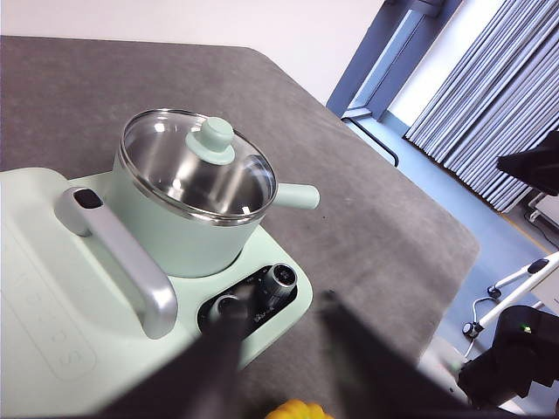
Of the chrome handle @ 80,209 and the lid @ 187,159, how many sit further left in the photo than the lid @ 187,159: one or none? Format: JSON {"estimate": "one"}
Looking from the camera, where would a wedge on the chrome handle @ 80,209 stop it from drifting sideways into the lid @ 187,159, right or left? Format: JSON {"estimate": "right"}
